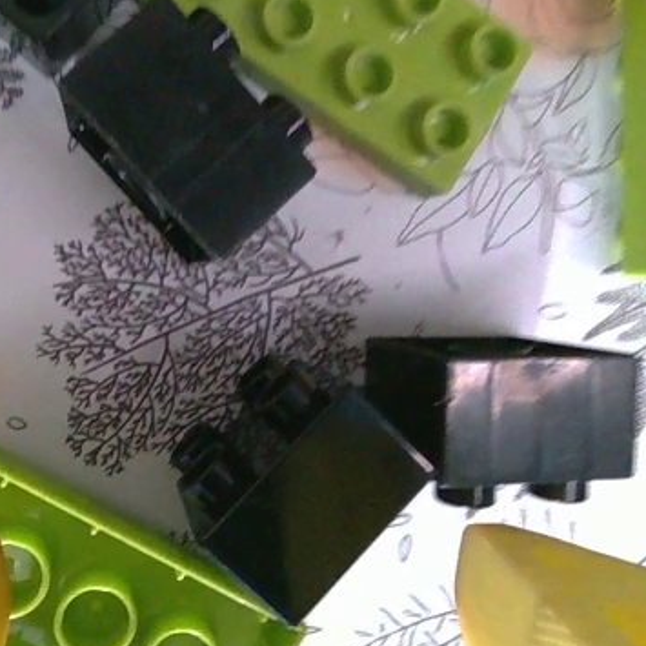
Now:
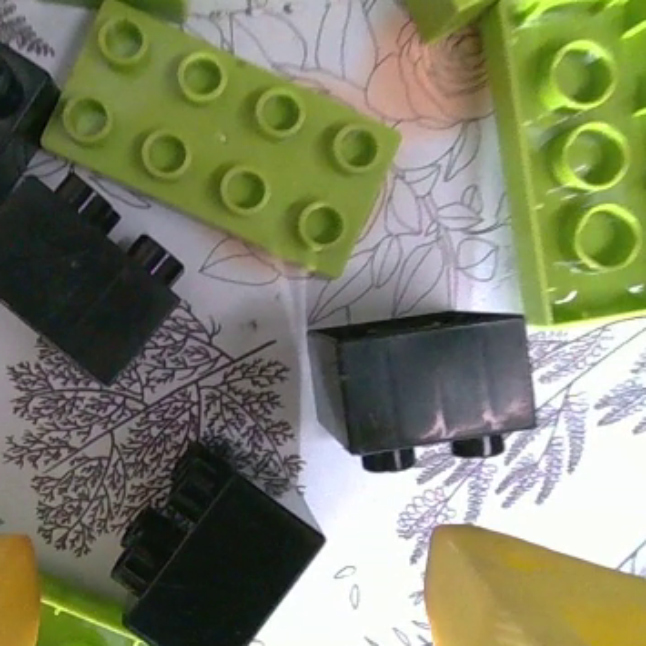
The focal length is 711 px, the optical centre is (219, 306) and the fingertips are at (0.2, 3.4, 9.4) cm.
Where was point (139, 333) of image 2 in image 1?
[263, 205]
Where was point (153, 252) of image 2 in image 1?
[289, 112]
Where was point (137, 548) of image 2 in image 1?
[218, 462]
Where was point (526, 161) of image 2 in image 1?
out of view
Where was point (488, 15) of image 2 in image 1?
out of view
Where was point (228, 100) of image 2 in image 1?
out of view
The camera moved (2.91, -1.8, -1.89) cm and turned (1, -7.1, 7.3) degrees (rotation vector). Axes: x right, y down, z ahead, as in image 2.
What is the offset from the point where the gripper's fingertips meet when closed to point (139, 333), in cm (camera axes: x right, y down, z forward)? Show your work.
Same point in image 1: (263, 205)
Lens distortion: small
Corrected for the turn = (263, 205) rotated by (-1, 7.1, -7.3) degrees = (339, 206)
Parallax in x = 339 − 139 = 200 px
Pixels from centre = 339 − 219 = 120 px
Depth = (focal length × move right − pixels from centre × move ahead) ÷ parallax = (711 × 2.91 − 120 × (-1.89)) ÷ 200 = (2069.01 − (-226.8)) ÷ 200 = 2295.81 ÷ 200 = 11.5 cm
Right of the camera = (x − centre x) × depth ÷ focal length = (139 − 219) × 11.5 ÷ 711 = -1.3 cm
Down from the camera = (y − centre y) × depth ÷ focal length = (333 − 306) × 11.5 ÷ 711 = 0.4 cm
Offset = (right, down, depth) − fingertips = (-1.3, 0.4, 11.5) − (0.2, 3.4, 9.4) = (-1.5, -3.0, 2.1) cm
If I closed now, would that point be between the fingertips? no
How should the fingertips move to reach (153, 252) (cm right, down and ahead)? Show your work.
Same point in image 1: (289, 112)
Lens distortion: small
Corrected for the turn = (289, 112) rotated by (-1, 7.1, -7.3) degrees = (354, 109)
Parallax in x = 354 − 153 = 201 px
Pixels from centre = 354 − 219 = 135 px
Depth = (focal length × move right − pixels from centre × move ahead) ÷ parallax = (711 × 2.91 − 135 × (-1.89)) ÷ 201 = (2069.01 − (-255.15)) ÷ 201 = 2324.16 ÷ 201 = 11.6 cm
Right of the camera = (x − centre x) × depth ÷ focal length = (153 − 219) × 11.6 ÷ 711 = -1.1 cm
Down from the camera = (y − centre y) × depth ÷ focal length = (252 − 306) × 11.6 ÷ 711 = -0.9 cm
Offset = (right, down, depth) − fingertips = (-1.1, -0.9, 11.6) − (0.2, 3.4, 9.4) = (-1.3, -4.3, 2.2) cm
If I closed now, would that point be between the fingertips? no
